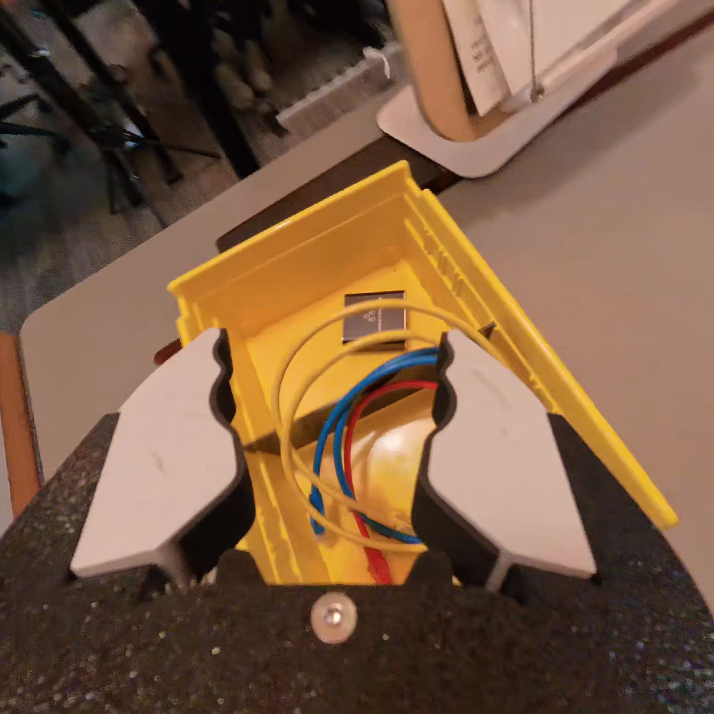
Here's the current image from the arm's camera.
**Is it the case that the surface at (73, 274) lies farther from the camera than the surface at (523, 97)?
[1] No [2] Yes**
2

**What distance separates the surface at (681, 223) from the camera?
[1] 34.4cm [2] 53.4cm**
1

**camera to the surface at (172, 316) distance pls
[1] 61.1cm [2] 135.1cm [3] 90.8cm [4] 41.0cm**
4

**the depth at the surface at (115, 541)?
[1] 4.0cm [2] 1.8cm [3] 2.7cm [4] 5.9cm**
4

